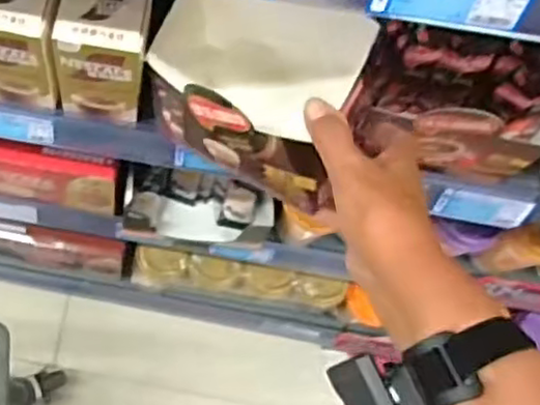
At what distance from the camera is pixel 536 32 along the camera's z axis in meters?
0.437

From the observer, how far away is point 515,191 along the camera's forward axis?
0.714 metres

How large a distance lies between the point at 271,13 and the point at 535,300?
60.8 cm

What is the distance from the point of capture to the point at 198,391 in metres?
1.360

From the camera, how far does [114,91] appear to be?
22.59 inches

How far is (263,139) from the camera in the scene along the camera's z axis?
20.54 inches

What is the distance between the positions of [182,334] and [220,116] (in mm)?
901

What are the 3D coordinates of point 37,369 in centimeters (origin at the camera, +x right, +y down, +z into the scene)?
(-41.8, 30.2, 118.2)

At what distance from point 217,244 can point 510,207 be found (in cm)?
37.3

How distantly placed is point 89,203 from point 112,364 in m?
0.564

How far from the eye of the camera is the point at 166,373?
53.19 inches

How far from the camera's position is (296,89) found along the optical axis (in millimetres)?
653

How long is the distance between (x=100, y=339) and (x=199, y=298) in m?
0.270

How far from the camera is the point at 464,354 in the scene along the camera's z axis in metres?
0.399

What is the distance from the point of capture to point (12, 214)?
91.5cm

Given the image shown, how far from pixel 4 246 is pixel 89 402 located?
41.4 centimetres

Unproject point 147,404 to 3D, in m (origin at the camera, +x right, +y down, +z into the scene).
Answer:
(-0.247, 0.397, 1.345)

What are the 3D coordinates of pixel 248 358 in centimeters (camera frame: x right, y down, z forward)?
(-5.4, 30.1, 136.1)
